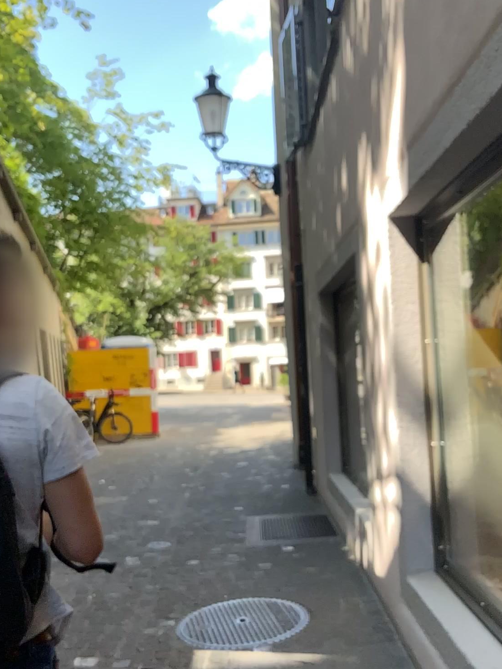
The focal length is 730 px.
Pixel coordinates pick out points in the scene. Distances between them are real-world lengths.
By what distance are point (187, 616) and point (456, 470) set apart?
1.81 meters

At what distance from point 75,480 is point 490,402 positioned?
5.23 feet

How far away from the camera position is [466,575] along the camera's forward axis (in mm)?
3026

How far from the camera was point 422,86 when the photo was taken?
104 inches

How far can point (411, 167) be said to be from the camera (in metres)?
2.83

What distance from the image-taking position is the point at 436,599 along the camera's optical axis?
9.78 feet

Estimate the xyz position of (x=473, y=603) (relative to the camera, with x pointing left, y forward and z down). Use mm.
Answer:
(-863, 2795, 1042)

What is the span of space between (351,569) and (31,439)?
395 cm

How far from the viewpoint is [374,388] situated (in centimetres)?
387

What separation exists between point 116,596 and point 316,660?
1712 millimetres

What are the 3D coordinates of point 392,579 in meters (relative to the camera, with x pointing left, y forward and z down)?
(-0.75, 3.83, 1.30)

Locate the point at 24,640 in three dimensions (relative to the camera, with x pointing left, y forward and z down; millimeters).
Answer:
(403, 1295, 544)

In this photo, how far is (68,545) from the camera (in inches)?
53.5

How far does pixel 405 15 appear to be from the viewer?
2.90m

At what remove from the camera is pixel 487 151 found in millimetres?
2352

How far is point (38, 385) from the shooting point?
55.9 inches
